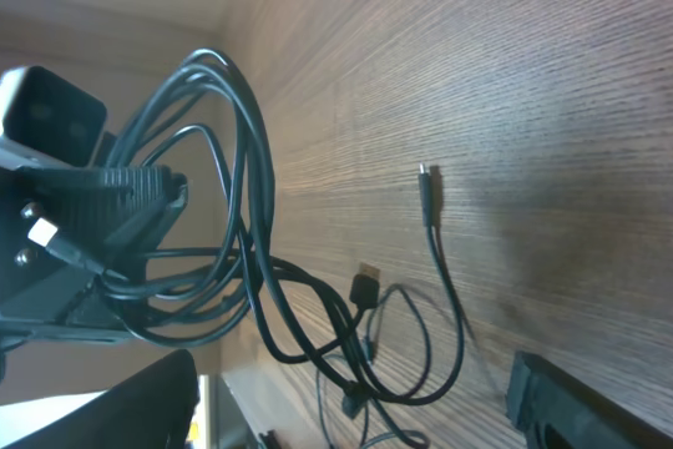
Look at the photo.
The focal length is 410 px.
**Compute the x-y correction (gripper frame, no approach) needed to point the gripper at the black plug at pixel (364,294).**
0.3 cm to the right, 11.9 cm down

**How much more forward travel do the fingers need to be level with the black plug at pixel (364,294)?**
around 20.4 cm

